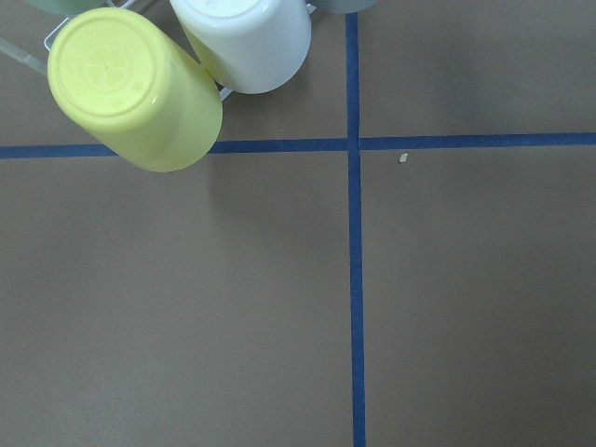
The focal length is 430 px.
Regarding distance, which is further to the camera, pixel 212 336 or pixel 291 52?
pixel 212 336

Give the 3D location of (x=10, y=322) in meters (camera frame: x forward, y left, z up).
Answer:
(0.353, 0.236, -0.079)

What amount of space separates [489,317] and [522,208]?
0.295 feet

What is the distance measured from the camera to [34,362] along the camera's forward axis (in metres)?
0.353

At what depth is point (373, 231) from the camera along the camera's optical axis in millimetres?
345

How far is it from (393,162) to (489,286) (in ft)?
0.406

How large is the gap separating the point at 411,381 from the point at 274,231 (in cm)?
16.2

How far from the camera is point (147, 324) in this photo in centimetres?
35.0

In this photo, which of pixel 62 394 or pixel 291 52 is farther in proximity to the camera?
pixel 62 394

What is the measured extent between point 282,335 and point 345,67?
0.722 ft

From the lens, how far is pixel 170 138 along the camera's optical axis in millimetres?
224

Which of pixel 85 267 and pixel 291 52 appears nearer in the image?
pixel 291 52

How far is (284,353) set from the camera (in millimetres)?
347

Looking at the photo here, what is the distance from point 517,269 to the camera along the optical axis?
342mm

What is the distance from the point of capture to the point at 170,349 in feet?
1.148

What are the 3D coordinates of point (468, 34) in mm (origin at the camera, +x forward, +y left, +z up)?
(342, -135, 151)

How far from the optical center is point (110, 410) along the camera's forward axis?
0.352 metres

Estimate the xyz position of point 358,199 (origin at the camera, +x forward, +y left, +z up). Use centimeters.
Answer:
(34.5, -4.8, 2.1)

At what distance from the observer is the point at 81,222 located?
351 mm

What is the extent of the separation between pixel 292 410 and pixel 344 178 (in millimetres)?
190

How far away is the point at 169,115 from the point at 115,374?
0.243 m
